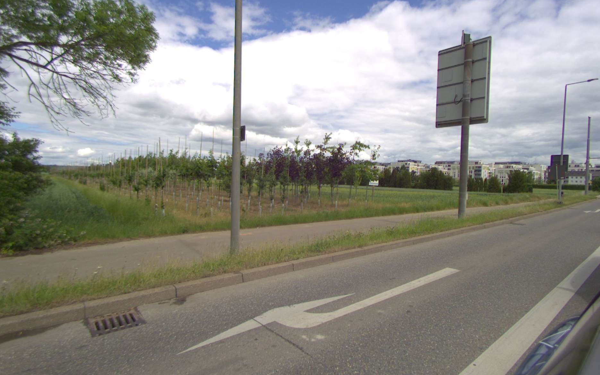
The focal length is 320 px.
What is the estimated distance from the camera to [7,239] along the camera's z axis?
7810 millimetres

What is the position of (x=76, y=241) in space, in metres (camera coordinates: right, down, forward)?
(-6.46, 1.50, 9.10)

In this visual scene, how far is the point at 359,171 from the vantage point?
91.2 ft

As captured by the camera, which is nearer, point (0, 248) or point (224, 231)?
point (0, 248)

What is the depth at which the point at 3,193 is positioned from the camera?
782cm

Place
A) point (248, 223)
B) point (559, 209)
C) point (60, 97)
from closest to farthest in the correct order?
1. point (60, 97)
2. point (248, 223)
3. point (559, 209)

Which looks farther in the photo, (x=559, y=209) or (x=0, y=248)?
(x=559, y=209)

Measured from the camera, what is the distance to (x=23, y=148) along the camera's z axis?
830 cm

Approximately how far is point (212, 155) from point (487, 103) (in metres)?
17.2

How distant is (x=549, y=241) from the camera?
8.71m

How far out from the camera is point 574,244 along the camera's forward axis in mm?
8438

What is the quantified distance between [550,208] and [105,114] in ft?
73.3

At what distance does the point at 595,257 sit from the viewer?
6.91 meters

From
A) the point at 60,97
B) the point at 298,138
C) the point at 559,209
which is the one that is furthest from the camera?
the point at 298,138

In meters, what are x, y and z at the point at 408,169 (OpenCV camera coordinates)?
(26.93, -4.35, 79.58)

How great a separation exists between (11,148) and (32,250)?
2547 millimetres

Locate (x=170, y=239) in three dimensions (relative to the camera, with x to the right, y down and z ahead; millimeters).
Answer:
(-4146, 1607, 10119)

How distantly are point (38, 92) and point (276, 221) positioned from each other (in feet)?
31.0

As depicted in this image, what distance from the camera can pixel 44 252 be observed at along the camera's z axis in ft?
25.4

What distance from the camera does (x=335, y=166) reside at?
2387 centimetres

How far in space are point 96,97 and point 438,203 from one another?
82.5ft

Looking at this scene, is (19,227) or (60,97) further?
(60,97)

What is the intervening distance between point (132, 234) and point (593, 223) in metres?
17.5
